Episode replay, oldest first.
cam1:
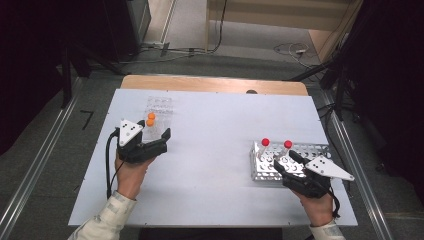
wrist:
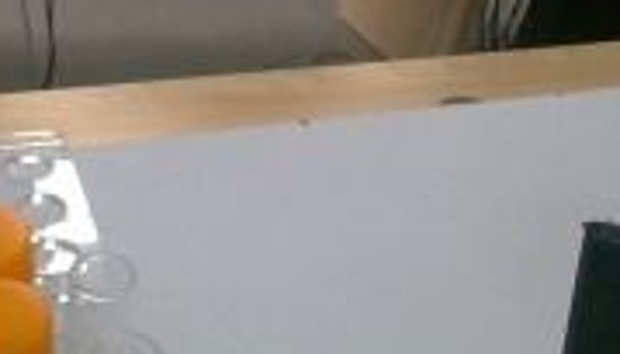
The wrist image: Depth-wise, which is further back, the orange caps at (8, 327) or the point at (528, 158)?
The point at (528, 158)

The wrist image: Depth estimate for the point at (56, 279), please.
~20.7 cm

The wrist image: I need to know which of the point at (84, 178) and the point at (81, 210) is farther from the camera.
The point at (84, 178)

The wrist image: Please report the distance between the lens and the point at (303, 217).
~37.6 cm

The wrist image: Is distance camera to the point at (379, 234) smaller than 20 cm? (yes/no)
No

